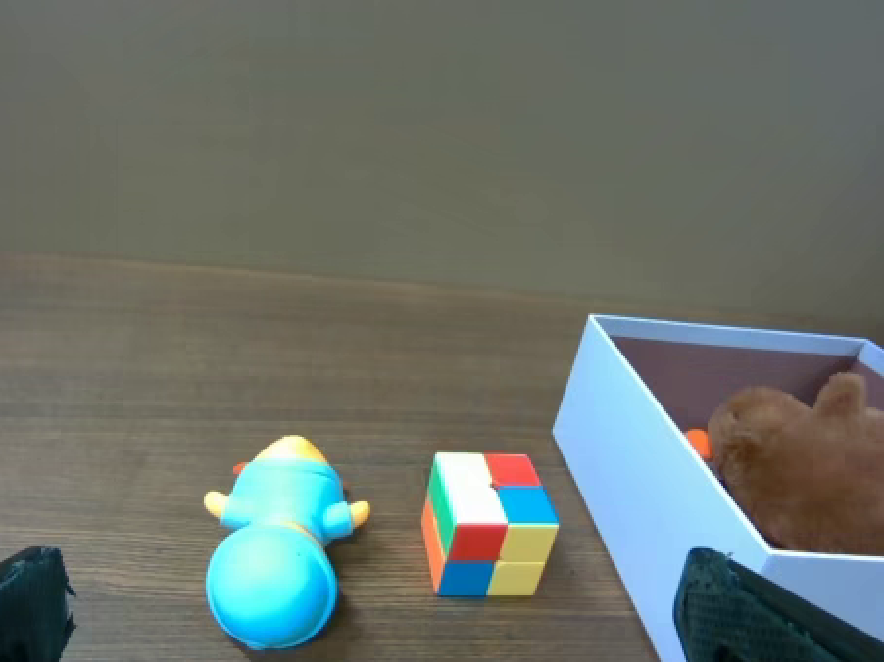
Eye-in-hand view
In the camera view, is neither 'the gripper is right of the blue duck toy' nor 'the blue duck toy is left of the gripper' false?
Answer:
Yes.
From the camera's view, a person staring at the blue duck toy hears 'look at the colour cube at (489, 520)'. Which way do they turn, left or right?
Answer:
Right.
